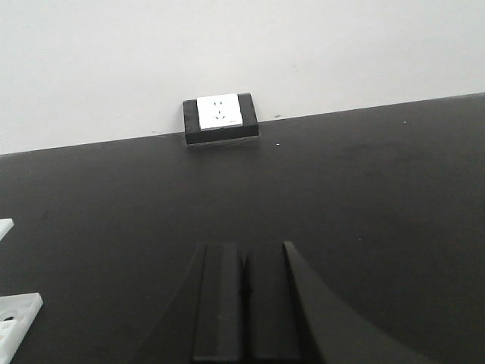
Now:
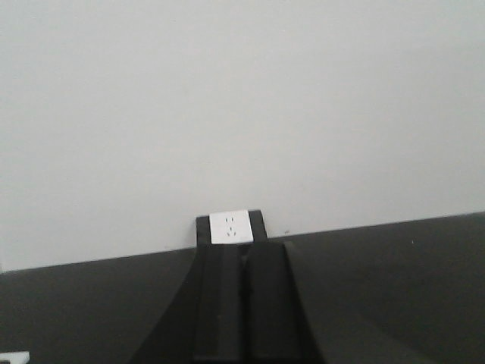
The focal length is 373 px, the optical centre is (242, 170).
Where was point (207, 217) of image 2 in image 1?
[194, 101]
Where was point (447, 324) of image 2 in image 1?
[431, 197]
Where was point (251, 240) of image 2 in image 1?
[240, 123]
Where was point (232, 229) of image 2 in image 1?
[220, 113]
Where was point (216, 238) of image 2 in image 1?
[204, 122]
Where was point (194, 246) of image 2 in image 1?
[182, 130]
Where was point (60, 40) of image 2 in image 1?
out of view
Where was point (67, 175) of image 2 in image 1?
[38, 54]
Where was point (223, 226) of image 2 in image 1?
[211, 110]
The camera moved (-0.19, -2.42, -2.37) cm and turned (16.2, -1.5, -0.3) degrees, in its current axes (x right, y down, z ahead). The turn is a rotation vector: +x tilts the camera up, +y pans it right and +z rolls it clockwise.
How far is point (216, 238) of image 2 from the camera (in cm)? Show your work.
Same point in image 1: (204, 122)
Lens distortion: small
Without the rotation = (204, 122) rotated by (-16.2, 1.5, 0.3) degrees = (214, 228)
Disparity in y = 228 - 238 = -10 px
Pixels from centre = 228 - 170 = 58 px
Depth = (focal length · move down - pixels from centre · move ahead) / disparity = (373 · (-2.42) - 58 · (-2.37)) / (-10) = (-902.66 - (-137.46)) / (-10) = -765.2 / (-10) = 76.5 cm
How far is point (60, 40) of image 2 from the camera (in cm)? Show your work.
Same point in image 1: out of view, so can't triangulate
Estimated depth ≈ 74.5 cm
